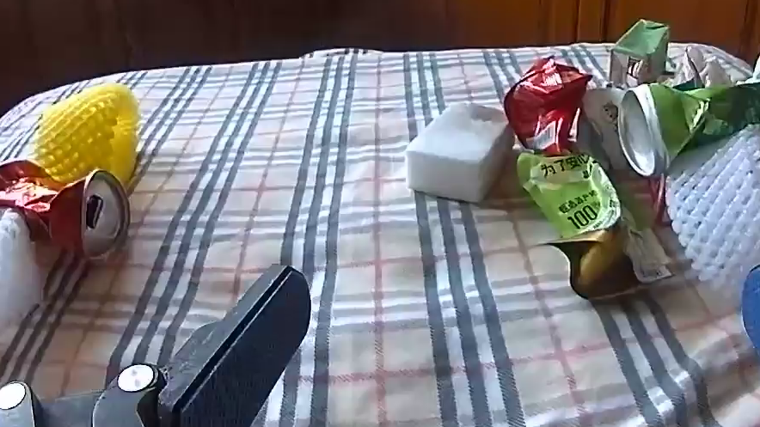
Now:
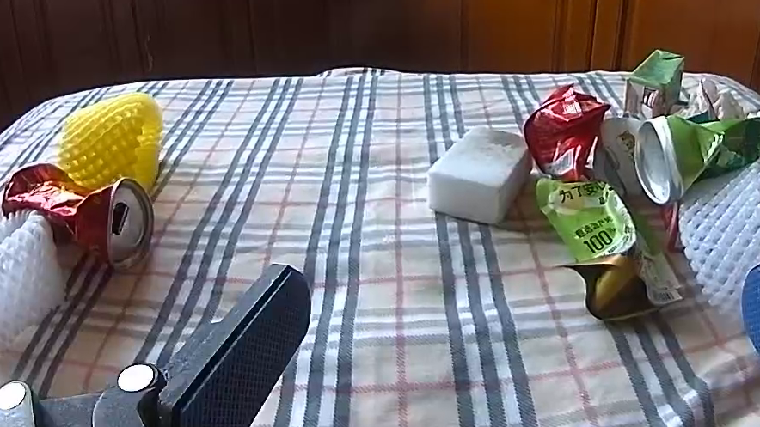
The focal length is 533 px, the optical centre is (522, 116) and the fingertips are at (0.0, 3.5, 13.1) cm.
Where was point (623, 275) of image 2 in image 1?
[608, 252]
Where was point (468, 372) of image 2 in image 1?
[450, 357]
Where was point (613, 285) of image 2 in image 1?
[598, 263]
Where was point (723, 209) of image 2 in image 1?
[711, 179]
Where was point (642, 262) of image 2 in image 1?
[629, 237]
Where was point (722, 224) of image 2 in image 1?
[711, 195]
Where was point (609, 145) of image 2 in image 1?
[592, 117]
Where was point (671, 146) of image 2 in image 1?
[655, 115]
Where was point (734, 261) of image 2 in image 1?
[724, 234]
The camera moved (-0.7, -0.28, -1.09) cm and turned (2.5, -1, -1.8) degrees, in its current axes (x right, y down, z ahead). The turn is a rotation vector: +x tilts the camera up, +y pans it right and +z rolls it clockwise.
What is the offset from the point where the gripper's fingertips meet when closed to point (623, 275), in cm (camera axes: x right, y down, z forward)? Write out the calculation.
In image 1: (608, 252)
Lens distortion: small
With the camera's turn undone = (608, 252) rotated by (-2.5, 1, 1.8) degrees = (614, 280)
Shift in x = 614 - 623 = -9 px, too small to triangulate
Estimated depth: about 23.9 cm
Right of the camera: about 4.7 cm
Down from the camera: about 7.5 cm
Offset = (right, down, depth) - fingertips = (4.7, 7.5, 23.9) - (0.0, 3.5, 13.1) = (4.7, 4.0, 10.8) cm
Between the fingers? no
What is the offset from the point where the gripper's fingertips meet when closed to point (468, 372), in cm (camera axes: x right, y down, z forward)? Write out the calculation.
In image 1: (450, 357)
Lens distortion: too large to triangulate
Estimated depth: about 21.6 cm
Right of the camera: about -2.4 cm
Down from the camera: about 11.4 cm
Offset = (right, down, depth) - fingertips = (-2.4, 11.4, 21.6) - (0.0, 3.5, 13.1) = (-2.4, 7.9, 8.5) cm
Between the fingers? no
